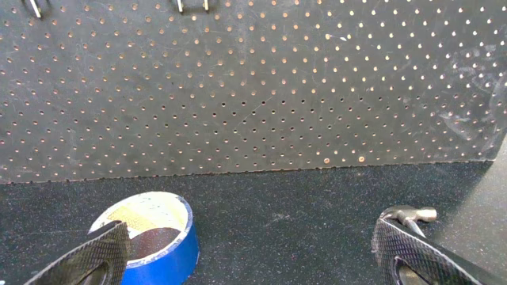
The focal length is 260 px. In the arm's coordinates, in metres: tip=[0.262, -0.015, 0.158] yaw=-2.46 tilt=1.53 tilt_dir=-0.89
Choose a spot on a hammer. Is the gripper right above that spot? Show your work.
Hammer: pixel (408, 215)
Spot straight below the gripper: below the picture
Offset right in the picture ≈ 0.167 m
Offset up in the picture ≈ 0.140 m
Picture right, in the arm's axes = (cos(yaw), sin(yaw)) = (cos(-2.46), sin(-2.46)) = (-0.777, -0.630)
Picture up, in the arm's axes = (-sin(yaw), cos(yaw)) = (0.630, -0.777)
Move = offset right × picture right + offset up × picture up = 0.167 × (-0.777, -0.630) + 0.140 × (0.630, -0.777) = (-0.042, -0.214) m
New position = tip + move = (0.262, -0.015) + (-0.042, -0.214) = (0.220, -0.229) m
Length of the move = √((-0.042)² + (-0.214)²) = 0.218 m
Lined up (within 0.02 m)? 0.218 ≥ 0.02, so no
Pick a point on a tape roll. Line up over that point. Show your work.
Tape roll: pixel (154, 230)
Spot straight below the gripper: below the picture
Offset right in the picture ≈ -0.116 m
Offset up in the picture ≈ 0.129 m
Picture right, in the arm's axes = (cos(yaw), sin(yaw)) = (cos(-2.46), sin(-2.46)) = (-0.777, -0.630)
Picture up, in the arm's axes = (-sin(yaw), cos(yaw)) = (0.630, -0.777)
Move = offset right × picture right + offset up × picture up = -0.116 × (-0.777, -0.630) + 0.129 × (0.630, -0.777) = (0.171, -0.027) m
New position = tip + move = (0.262, -0.015) + (0.171, -0.027) = (0.433, -0.042) m
Length of the move = √(0.171² + (-0.027)²) = 0.173 m
Lined up before moving (within 0.02 m)? 0.173 ≥ 0.02, so no
